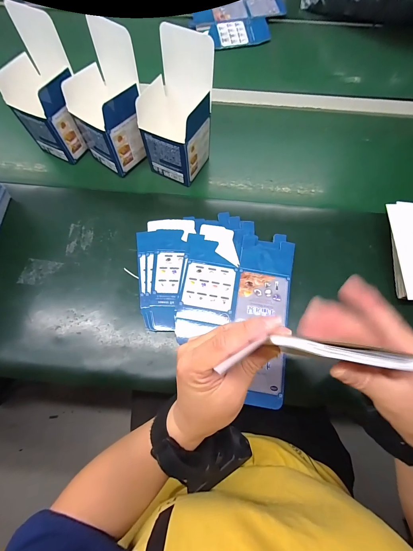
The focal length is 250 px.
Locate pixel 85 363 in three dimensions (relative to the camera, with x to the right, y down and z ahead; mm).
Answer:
(-170, 124, 352)

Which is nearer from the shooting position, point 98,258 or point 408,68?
point 98,258

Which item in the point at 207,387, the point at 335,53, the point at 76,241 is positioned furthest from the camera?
the point at 335,53

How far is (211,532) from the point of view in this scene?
18.7 cm

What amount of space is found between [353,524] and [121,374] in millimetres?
284

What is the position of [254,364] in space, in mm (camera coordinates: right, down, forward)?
(38, 71, 199)

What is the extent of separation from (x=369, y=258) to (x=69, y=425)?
1.15 meters

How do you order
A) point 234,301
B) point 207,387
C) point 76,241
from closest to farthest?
1. point 207,387
2. point 234,301
3. point 76,241

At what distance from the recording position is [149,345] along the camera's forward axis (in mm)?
362

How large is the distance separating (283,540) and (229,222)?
14.53 inches

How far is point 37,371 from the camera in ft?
1.16

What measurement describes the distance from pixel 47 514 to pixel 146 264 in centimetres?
29.6

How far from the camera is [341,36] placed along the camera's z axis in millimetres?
613

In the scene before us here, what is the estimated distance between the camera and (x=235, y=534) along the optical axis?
0.19m

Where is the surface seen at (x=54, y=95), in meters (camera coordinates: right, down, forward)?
(-0.238, -0.281, 0.392)

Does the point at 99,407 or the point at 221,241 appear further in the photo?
the point at 99,407

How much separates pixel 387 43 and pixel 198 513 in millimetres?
971

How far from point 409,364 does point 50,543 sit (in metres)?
0.32

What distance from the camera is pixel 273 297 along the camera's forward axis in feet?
1.23

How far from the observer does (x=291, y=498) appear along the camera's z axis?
23.9 centimetres

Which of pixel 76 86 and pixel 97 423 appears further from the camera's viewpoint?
pixel 97 423

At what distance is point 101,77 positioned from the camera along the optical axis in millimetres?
400

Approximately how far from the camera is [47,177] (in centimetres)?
46.0
